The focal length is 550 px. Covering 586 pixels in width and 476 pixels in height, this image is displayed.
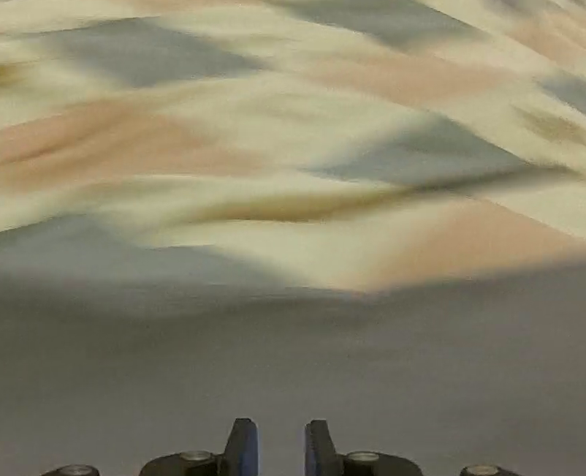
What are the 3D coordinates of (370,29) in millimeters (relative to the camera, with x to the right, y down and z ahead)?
(78, -213, 530)

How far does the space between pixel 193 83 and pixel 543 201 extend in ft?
0.88

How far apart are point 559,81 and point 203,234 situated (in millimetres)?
434

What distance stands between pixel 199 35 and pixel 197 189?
217 millimetres

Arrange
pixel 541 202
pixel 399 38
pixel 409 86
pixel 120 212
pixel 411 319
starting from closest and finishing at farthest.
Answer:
pixel 411 319, pixel 120 212, pixel 541 202, pixel 409 86, pixel 399 38

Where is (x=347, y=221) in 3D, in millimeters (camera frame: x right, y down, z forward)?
(31, -10, 320)

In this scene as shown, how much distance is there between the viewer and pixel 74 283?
9.39 inches

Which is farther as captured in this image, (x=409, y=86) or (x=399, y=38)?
(x=399, y=38)

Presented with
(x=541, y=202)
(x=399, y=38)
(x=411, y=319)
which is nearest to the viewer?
(x=411, y=319)

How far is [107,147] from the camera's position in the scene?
33.8cm

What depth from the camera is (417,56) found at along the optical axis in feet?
1.63

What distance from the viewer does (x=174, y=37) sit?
450 millimetres

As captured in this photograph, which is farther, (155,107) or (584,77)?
(584,77)

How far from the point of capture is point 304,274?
27.8 centimetres

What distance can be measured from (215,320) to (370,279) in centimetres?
9.0

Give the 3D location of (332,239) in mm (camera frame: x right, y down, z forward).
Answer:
(21, 1, 304)

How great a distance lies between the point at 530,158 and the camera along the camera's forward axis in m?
0.40

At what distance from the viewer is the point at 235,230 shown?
0.970 ft

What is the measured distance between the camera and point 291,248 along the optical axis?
11.47 inches

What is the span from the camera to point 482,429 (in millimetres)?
214

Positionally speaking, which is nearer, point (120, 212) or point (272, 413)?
point (272, 413)

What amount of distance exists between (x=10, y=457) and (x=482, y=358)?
0.667ft

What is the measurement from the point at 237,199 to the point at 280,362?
117mm
